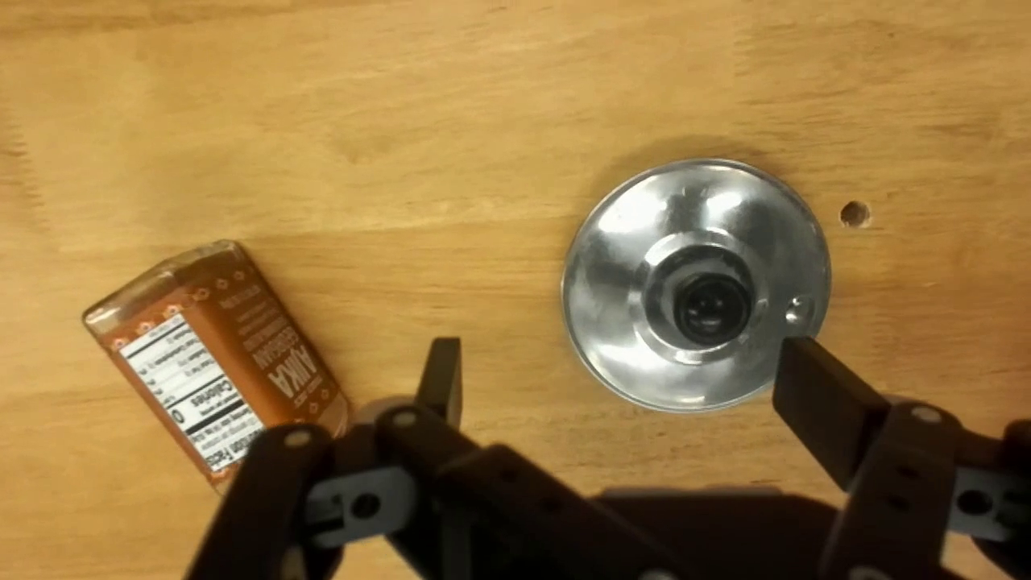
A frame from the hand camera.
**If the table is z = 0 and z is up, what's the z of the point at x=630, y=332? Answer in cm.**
It's 1.9 cm up.

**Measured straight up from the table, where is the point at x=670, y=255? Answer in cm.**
Its height is 2.5 cm.

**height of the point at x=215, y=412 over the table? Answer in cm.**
Its height is 4.5 cm.

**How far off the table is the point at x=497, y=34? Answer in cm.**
It's 0.0 cm up.

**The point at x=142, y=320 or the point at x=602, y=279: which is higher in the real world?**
The point at x=142, y=320 is higher.

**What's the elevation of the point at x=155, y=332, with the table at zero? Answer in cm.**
Its height is 4.3 cm.

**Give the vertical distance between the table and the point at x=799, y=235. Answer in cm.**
It's 1.6 cm up.

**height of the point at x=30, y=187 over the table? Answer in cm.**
Its height is 0.0 cm.

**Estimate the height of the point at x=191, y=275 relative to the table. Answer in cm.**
It's 3.5 cm up.

